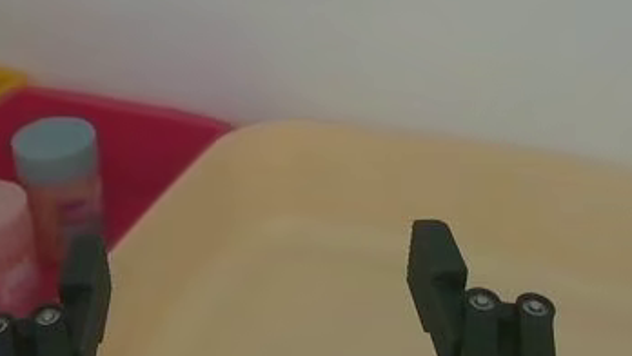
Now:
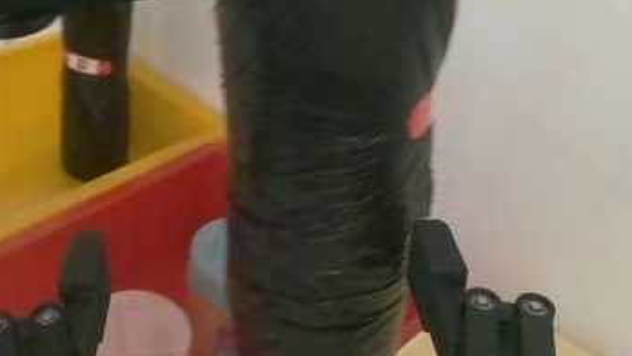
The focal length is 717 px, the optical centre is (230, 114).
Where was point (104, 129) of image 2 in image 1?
out of view
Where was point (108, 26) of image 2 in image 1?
out of view
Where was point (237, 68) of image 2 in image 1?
moved
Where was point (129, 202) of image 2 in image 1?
out of view
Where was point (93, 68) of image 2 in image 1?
out of view
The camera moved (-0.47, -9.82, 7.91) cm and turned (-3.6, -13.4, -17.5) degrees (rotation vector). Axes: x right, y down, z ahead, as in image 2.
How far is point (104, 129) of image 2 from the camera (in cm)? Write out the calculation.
Same point in image 1: out of view, so can't triangulate
Depth ≈ 48.1 cm
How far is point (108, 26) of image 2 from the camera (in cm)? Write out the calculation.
Same point in image 1: out of view, so can't triangulate
Depth ≈ 44.4 cm
